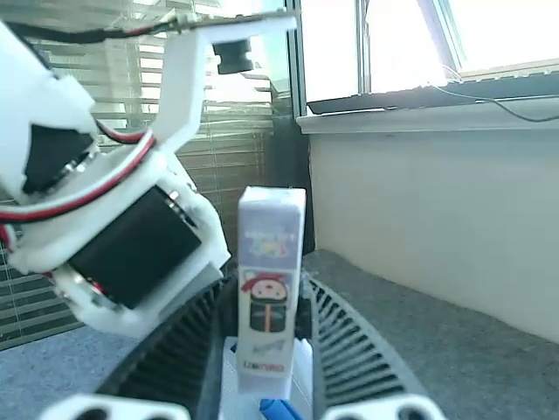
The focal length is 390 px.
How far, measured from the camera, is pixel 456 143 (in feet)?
1.67

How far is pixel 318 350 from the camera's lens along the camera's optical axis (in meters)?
0.09

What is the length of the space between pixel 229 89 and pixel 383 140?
0.938ft

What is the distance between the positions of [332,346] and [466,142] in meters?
0.47

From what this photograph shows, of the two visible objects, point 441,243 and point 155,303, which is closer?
point 155,303

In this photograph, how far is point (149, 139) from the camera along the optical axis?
0.12 meters

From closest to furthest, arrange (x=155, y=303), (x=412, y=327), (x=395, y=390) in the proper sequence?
1. (x=395, y=390)
2. (x=155, y=303)
3. (x=412, y=327)

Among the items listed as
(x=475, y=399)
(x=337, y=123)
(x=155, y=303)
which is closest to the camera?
(x=155, y=303)

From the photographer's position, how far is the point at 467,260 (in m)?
0.53

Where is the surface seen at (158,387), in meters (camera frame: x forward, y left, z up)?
(0.081, 0.027, -0.036)

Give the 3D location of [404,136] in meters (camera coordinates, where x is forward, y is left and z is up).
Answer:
(0.573, -0.165, 0.108)

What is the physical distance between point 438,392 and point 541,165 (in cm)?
26.7

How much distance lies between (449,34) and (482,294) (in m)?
0.49

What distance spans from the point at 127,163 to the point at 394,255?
1.853 feet

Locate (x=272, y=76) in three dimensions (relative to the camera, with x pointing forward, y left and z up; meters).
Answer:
(0.728, 0.035, 0.247)

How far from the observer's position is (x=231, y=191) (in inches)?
28.22

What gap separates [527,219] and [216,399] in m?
0.47

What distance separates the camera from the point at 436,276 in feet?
1.89

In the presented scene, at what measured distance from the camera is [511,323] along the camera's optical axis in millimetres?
494

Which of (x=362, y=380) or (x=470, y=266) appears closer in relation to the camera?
(x=362, y=380)

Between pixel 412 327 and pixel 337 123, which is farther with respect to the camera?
pixel 337 123

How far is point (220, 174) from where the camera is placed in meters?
0.70

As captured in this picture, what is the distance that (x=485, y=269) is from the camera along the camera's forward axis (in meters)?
0.51
